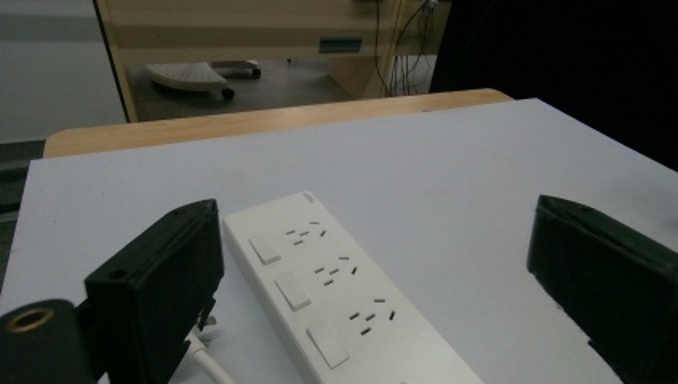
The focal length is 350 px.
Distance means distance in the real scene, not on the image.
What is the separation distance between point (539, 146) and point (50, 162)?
2.065ft

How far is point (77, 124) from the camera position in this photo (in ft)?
4.267

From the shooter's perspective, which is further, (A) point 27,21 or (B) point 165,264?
(A) point 27,21

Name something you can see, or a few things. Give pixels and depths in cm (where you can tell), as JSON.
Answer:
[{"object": "strip", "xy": [339, 301], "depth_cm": 24.2}, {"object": "plug prongs", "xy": [207, 320]}]

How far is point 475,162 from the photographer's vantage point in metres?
0.465

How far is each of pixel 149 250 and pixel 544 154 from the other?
0.564m

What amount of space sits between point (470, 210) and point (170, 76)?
1.791m

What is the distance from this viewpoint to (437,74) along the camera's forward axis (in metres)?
1.584

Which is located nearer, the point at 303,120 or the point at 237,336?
the point at 237,336

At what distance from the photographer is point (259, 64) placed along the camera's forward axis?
7.381 ft

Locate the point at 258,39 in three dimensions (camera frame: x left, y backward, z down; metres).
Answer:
(0.333, -1.418, -0.628)

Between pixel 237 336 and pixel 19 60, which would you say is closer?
pixel 237 336

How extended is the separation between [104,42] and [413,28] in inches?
51.05

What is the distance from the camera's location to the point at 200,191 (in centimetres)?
34.6

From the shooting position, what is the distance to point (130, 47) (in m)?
1.248

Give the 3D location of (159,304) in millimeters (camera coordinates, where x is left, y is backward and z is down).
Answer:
(34, -65, 21)

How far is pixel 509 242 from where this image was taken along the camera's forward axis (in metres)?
0.350

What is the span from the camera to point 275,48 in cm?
147.1
